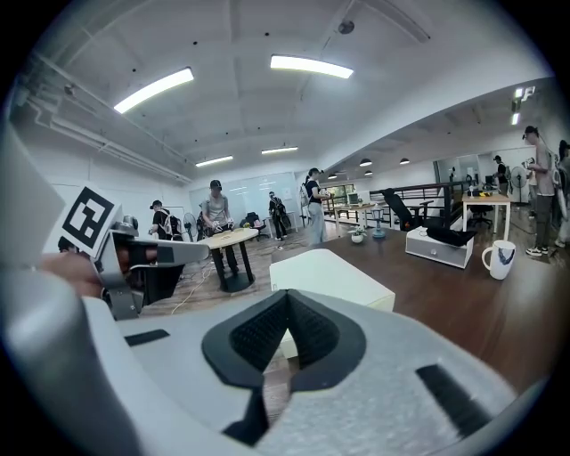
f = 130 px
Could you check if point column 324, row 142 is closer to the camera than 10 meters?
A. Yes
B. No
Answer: A
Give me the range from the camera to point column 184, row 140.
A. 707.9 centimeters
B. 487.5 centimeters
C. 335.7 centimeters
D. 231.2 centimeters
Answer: C
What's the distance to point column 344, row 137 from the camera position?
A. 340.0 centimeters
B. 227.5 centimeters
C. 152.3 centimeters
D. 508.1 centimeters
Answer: A
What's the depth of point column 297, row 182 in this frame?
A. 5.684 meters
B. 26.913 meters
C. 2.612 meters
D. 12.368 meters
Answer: A
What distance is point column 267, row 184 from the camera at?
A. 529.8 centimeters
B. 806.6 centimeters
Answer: A
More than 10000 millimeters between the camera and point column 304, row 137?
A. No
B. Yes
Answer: A
